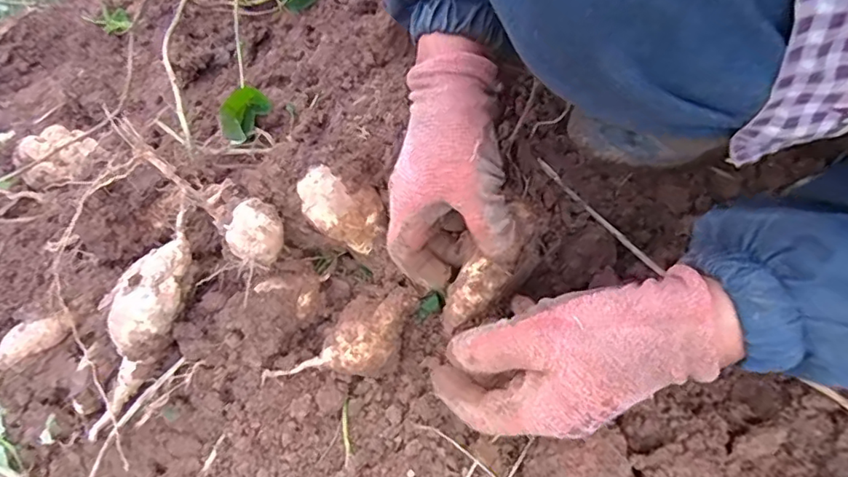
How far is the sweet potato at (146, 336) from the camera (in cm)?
40.9
